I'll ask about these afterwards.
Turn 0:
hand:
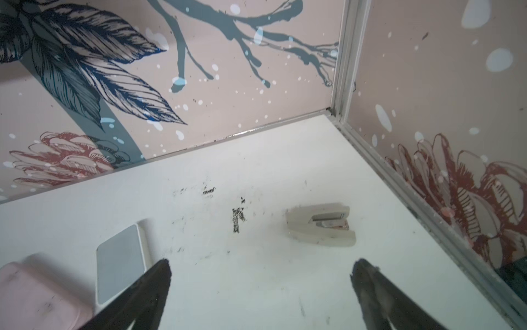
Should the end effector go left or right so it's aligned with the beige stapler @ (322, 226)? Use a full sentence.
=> From the hand's current position, the beige stapler @ (322, 226) is to the right.
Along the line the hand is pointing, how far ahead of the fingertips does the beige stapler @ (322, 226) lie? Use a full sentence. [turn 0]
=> The axial distance from the jaws to the beige stapler @ (322, 226) is 15.0 cm.
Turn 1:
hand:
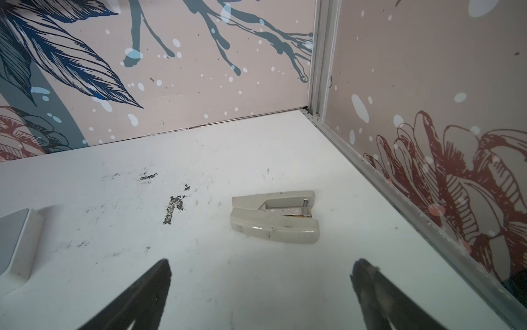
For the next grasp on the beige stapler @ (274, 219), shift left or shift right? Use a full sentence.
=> Horizontally, the beige stapler @ (274, 219) is offset from the gripper to the right.
